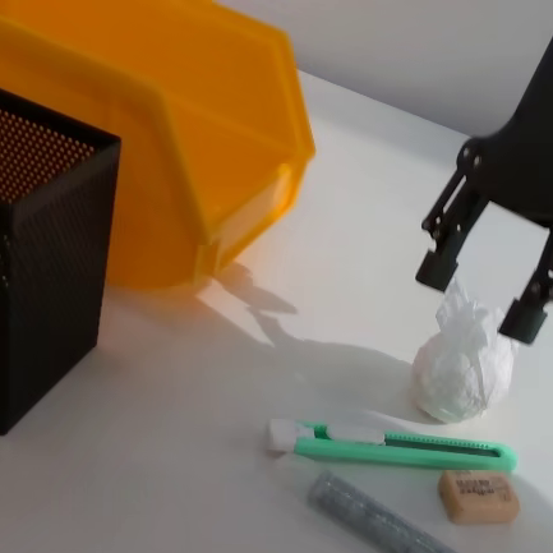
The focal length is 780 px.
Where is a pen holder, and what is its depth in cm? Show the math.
Position in the image: (41, 169)
Endpoints: (43, 107), (43, 396)
Size in the image = 396 - 107 = 289 px
Physical size ≈ 12.1 cm
Distance = focal length * physical size / size in the image = 780 * 12.1 / 289 = 32.7 cm
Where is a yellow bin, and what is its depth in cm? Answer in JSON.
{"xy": [189, 79], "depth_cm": 47.7}
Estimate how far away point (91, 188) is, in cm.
30.7
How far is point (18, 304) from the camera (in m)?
0.287
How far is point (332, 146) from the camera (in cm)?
65.4
